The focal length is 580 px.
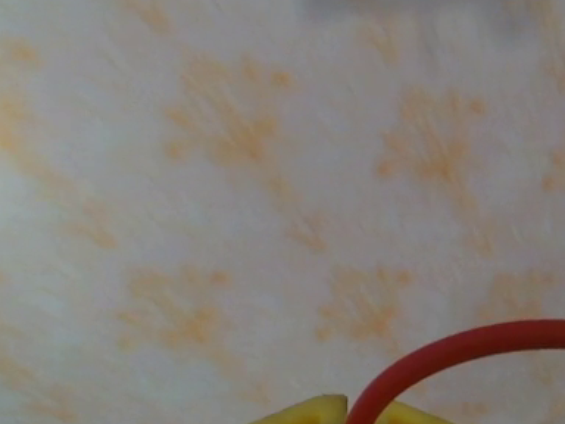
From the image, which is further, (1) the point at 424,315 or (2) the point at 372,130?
(1) the point at 424,315

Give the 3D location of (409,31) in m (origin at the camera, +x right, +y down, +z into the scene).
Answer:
(0.054, -0.076, 0.238)

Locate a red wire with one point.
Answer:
(545, 334)

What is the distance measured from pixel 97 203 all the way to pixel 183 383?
0.103 metres

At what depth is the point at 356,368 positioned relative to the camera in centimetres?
31.4

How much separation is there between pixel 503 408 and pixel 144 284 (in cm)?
24.3

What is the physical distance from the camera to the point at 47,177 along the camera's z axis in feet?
0.769

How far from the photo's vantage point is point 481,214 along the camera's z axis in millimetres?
287

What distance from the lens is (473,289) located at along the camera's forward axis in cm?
30.8

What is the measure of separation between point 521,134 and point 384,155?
72mm

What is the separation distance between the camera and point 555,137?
0.905 ft

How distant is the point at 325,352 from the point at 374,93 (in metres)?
0.139

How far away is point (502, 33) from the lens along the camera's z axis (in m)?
0.246

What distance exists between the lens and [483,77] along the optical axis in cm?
25.4

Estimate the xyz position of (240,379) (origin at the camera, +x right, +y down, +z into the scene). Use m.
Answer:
(-0.021, 0.085, 0.298)

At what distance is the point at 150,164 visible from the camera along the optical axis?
241 millimetres

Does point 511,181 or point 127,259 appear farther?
point 511,181

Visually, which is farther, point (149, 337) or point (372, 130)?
point (149, 337)
